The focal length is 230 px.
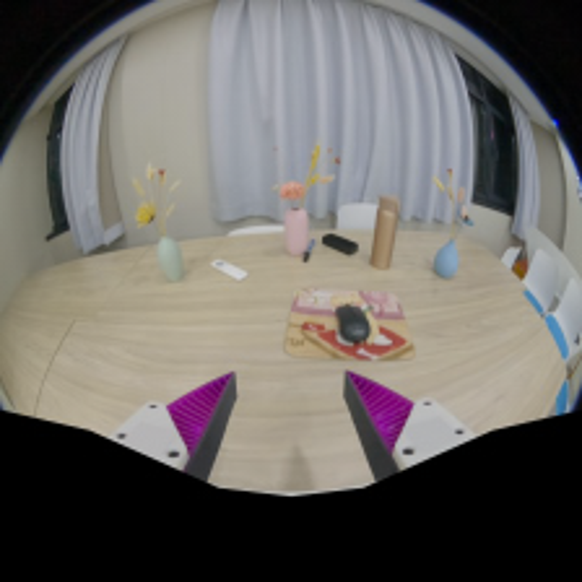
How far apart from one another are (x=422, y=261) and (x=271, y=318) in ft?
1.833

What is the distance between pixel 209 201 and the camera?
3.811 ft

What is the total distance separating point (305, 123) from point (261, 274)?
2.890 ft

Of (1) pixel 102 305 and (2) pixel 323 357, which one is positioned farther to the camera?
(1) pixel 102 305

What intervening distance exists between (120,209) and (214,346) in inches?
51.50

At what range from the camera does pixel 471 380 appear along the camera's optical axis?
12.22 inches

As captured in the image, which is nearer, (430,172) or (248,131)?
(248,131)

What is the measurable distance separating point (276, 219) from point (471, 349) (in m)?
1.077

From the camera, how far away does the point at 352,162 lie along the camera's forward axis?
3.406 feet

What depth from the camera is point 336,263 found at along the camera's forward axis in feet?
2.183

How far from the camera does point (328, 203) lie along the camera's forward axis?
1.206 metres

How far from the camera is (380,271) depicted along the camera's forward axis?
0.631 metres

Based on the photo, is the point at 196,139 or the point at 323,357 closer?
the point at 323,357

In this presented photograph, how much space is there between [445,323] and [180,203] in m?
1.355

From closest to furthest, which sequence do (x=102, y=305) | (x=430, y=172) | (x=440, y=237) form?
(x=102, y=305) → (x=440, y=237) → (x=430, y=172)

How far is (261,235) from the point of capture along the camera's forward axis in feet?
2.813

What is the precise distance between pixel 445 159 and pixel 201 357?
5.503 feet

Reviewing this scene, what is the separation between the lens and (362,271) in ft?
2.075

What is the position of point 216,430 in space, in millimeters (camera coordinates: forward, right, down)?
(98, -39, 73)

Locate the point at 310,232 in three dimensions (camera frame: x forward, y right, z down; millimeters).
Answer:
(866, 74, -225)

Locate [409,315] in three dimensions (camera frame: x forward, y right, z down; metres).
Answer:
(0.474, 0.272, 0.059)

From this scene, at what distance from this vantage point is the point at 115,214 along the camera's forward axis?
102.7 centimetres

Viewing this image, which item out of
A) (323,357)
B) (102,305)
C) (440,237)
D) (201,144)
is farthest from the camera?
(201,144)
